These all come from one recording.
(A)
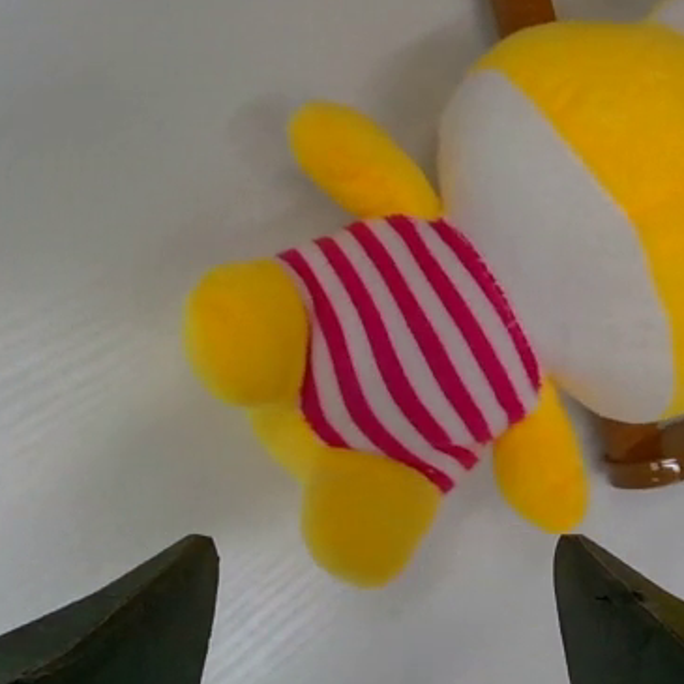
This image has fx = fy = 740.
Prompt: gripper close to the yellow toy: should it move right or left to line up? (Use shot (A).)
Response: right

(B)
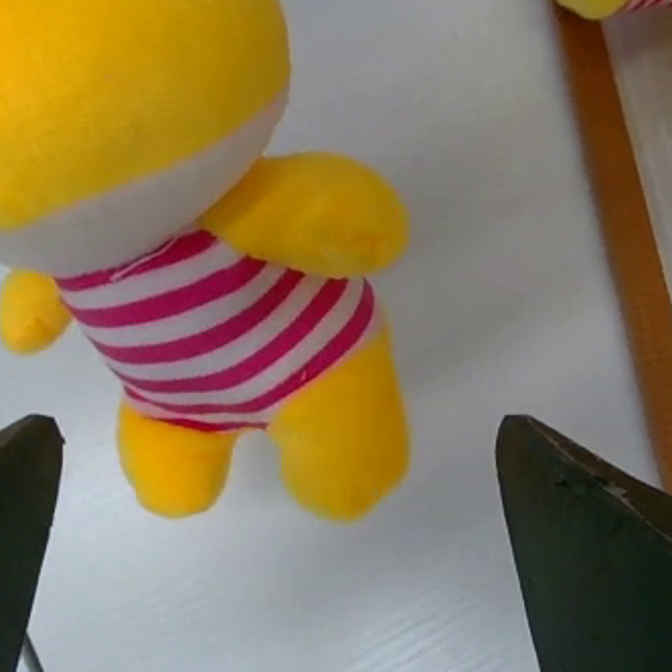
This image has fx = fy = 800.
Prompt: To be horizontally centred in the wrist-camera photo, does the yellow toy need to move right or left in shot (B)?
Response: right

